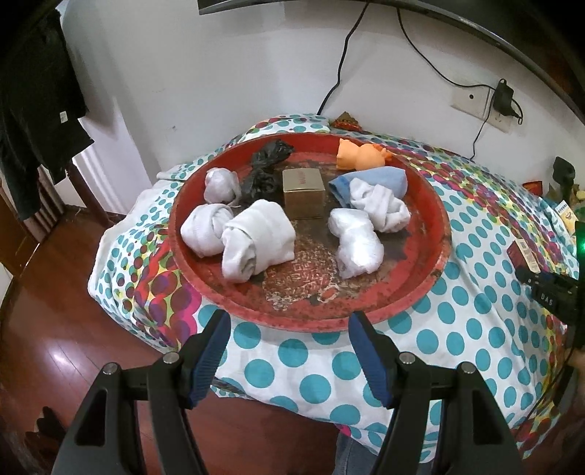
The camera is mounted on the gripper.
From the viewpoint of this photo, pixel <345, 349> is 6.7 in away.
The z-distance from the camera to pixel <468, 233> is 9.6 in.
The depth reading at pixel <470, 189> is 12.1 in.
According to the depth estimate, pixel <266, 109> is 18.5 in from the camera.
